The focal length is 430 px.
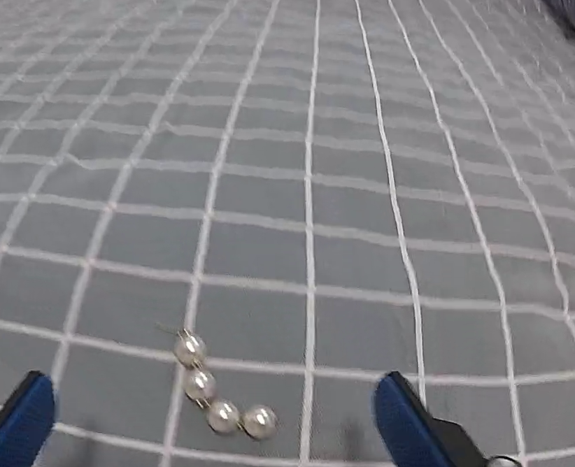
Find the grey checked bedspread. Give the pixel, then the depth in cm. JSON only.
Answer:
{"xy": [278, 123], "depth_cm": 27.1}

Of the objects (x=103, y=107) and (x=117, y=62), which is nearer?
(x=103, y=107)

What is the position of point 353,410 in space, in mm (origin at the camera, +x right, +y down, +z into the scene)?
(27, 67, 155)

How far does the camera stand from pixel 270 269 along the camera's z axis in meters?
0.192

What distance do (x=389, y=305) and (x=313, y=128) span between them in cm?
13.2

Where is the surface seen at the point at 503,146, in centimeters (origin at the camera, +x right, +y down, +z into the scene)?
(16.6, -6.7, 29.5)

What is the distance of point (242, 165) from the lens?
0.780 ft

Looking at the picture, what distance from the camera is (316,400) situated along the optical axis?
6.15 inches

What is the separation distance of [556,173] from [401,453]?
0.277 metres

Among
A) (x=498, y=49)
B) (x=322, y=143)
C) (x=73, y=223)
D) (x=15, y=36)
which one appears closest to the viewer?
(x=73, y=223)

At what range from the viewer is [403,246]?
8.38 inches

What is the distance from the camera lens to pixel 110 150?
0.236 meters

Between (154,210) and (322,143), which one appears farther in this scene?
(322,143)

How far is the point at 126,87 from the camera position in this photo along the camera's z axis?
11.43 inches

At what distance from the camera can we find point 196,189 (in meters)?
0.220

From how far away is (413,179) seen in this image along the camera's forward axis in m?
0.249

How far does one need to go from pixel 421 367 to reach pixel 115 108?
0.245 meters

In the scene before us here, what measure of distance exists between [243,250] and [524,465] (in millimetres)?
162
